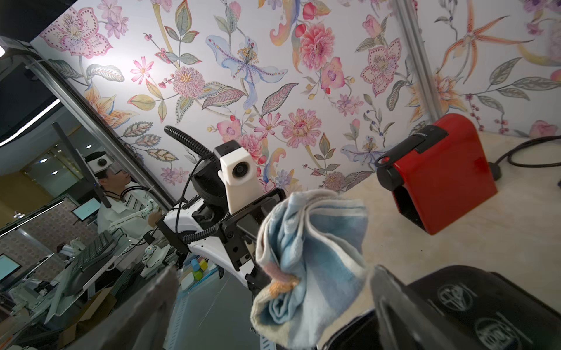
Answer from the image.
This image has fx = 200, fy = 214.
- Suppose you drive the end effector forward by 2 cm. Would you still come up short of the towel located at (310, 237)? True or false?
- True.
- Should you shift left or right to be lined up with the towel?
- Right.
